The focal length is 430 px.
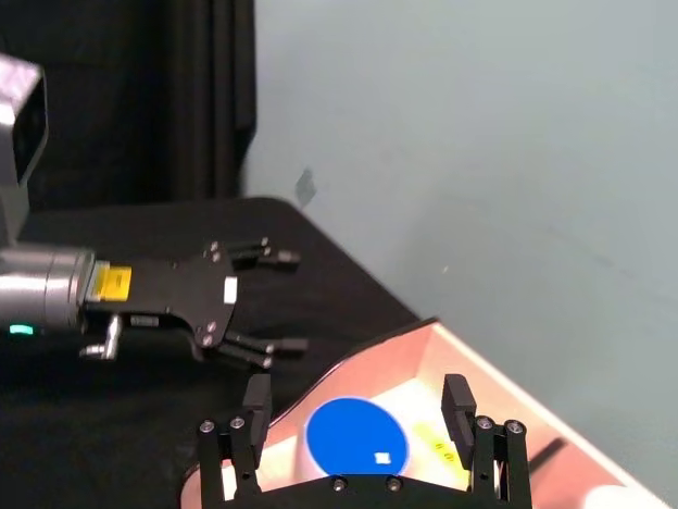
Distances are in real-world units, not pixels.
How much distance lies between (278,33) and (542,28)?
52.2cm

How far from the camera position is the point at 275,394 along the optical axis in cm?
41.3

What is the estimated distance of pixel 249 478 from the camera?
12.1cm

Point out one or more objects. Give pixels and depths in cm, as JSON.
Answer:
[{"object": "black curtain", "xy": [157, 89], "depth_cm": 82.3}]

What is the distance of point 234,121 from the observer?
2.888 ft

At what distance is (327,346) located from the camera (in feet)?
1.585

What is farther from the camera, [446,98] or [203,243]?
[203,243]

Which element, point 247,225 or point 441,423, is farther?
point 247,225

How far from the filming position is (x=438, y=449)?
282mm

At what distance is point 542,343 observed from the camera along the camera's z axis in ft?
1.373

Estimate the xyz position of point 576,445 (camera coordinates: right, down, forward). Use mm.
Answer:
(133, 107, 238)

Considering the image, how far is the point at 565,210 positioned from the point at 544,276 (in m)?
0.066

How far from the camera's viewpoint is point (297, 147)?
30.23 inches

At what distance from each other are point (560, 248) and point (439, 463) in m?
0.228

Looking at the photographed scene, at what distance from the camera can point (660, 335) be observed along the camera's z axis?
332 millimetres

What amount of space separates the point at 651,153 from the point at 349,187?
0.400m

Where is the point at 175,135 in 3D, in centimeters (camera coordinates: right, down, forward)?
(-33.6, -24.5, 87.4)

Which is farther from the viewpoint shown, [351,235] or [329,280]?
[351,235]
